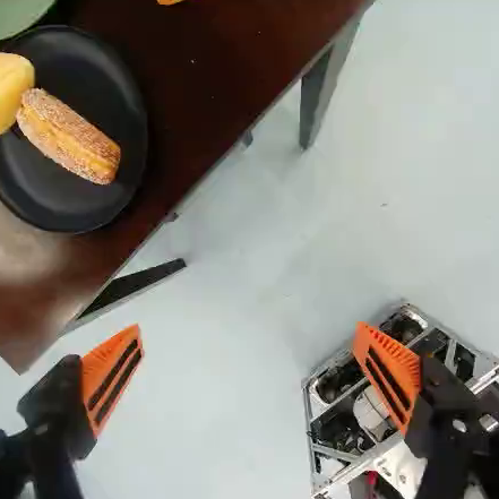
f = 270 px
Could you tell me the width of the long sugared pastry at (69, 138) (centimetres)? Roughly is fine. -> roughly 6 centimetres
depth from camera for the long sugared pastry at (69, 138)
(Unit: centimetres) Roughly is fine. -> roughly 31 centimetres
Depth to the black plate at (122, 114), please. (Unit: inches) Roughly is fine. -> roughly 14 inches
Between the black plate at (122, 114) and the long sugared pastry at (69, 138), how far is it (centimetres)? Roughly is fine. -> roughly 7 centimetres
